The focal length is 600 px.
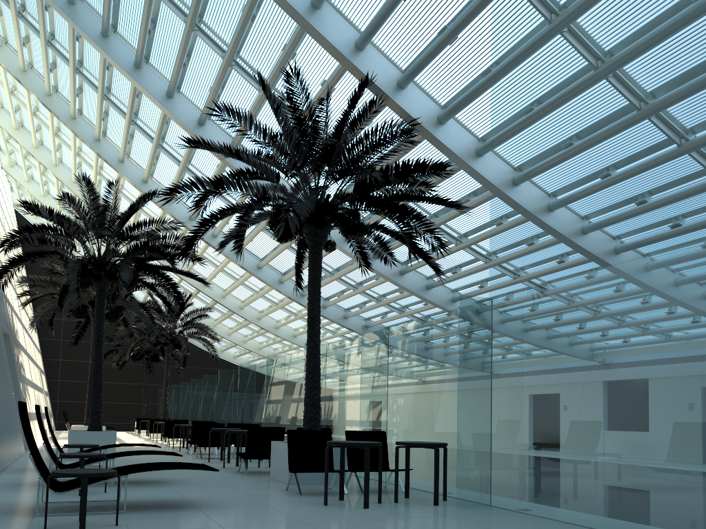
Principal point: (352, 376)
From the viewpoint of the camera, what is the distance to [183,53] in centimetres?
1319

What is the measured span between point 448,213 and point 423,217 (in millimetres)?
2981

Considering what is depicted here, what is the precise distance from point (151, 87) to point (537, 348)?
12.6 m

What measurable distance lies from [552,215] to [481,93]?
3.14 meters

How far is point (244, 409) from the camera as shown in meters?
17.8

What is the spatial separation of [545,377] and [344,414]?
18.5 ft

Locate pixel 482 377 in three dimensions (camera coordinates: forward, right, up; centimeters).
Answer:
(762, 164, -2)

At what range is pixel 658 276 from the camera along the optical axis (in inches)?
217

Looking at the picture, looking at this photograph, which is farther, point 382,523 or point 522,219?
point 522,219

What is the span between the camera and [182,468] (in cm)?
661

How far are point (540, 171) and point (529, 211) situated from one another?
3.08 feet

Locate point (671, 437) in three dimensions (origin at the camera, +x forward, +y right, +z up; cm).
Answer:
(532, 282, -54)

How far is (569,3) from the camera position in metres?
8.35

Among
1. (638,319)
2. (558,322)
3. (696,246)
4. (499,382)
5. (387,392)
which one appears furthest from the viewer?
(387,392)

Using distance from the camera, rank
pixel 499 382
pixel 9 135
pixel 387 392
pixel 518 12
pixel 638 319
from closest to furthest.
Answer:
pixel 638 319 < pixel 499 382 < pixel 387 392 < pixel 9 135 < pixel 518 12

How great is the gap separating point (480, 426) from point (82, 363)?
34.2m

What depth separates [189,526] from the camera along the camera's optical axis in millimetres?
5671

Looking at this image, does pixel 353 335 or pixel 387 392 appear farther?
pixel 353 335

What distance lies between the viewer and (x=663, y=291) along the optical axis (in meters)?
5.46

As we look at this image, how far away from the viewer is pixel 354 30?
10.4m

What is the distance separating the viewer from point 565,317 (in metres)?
6.57

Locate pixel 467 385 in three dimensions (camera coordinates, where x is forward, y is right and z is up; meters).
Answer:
(7.52, 1.43, -0.11)

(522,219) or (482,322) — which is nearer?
(482,322)
